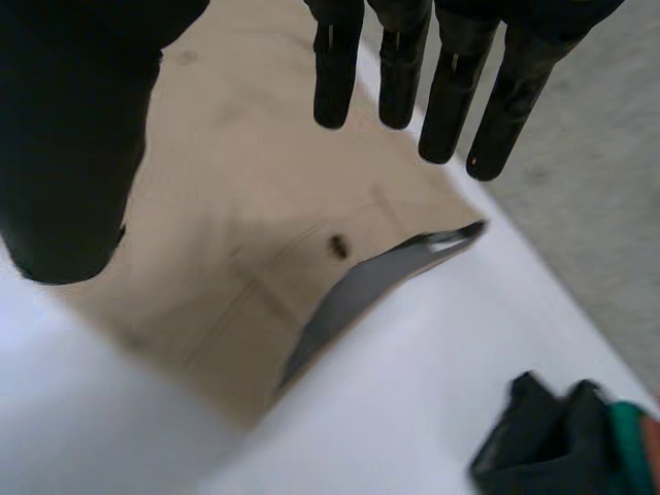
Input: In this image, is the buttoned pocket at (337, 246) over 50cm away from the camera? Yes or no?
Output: No.
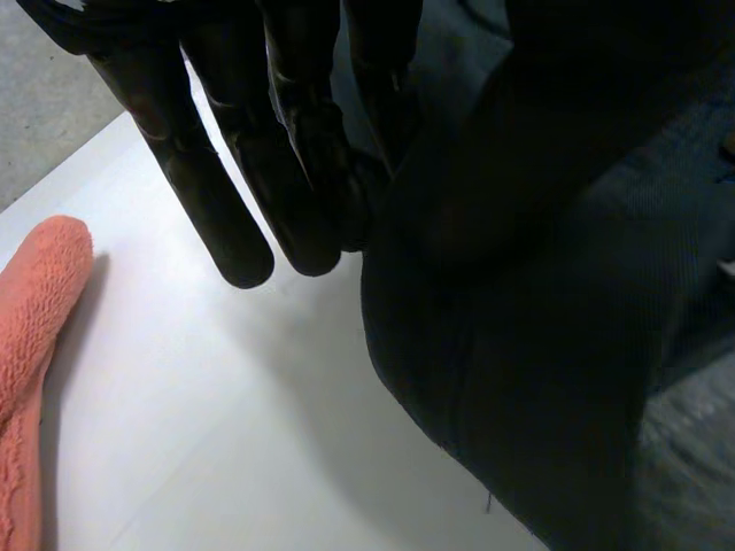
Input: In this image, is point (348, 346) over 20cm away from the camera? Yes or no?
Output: No.
